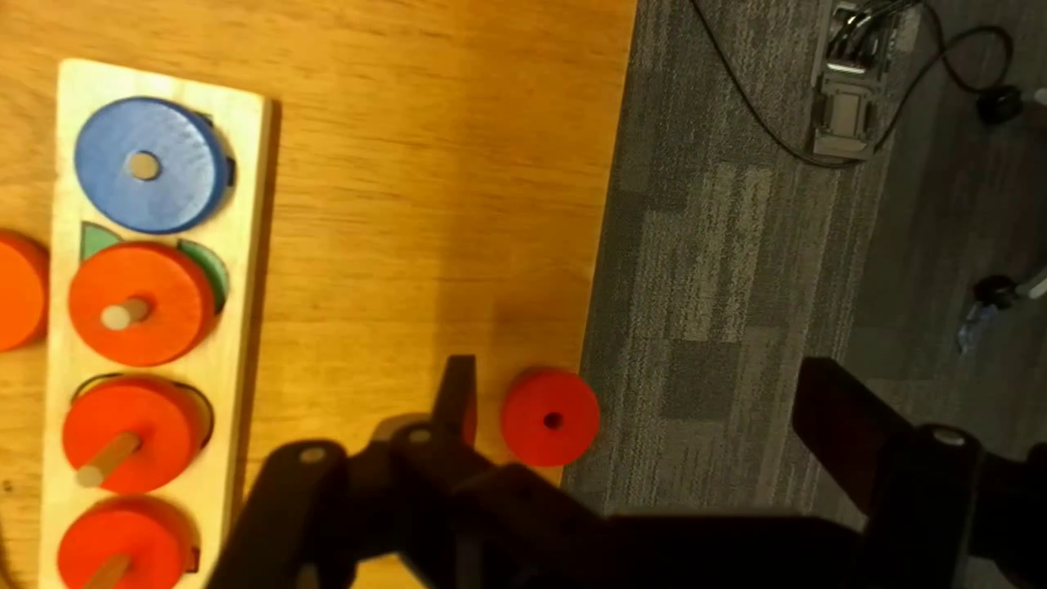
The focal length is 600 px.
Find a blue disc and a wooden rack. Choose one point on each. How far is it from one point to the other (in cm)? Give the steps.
Blue disc: pixel (185, 176), depth: about 16.8 cm
Wooden rack: pixel (257, 164), depth: about 18.0 cm
Offset across the image: about 1.6 cm
Depth offset = 18.0 - 16.8 = 1.2 cm
Distance = sqrt(offset across the image^2 + depth offset^2) = sqrt(1.6^2 + 1.2^2) = 2.0 cm
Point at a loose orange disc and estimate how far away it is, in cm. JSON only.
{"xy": [550, 418], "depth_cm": 21.9}
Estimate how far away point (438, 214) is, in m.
0.204
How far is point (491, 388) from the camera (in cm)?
22.1
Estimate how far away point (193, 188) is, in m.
0.169
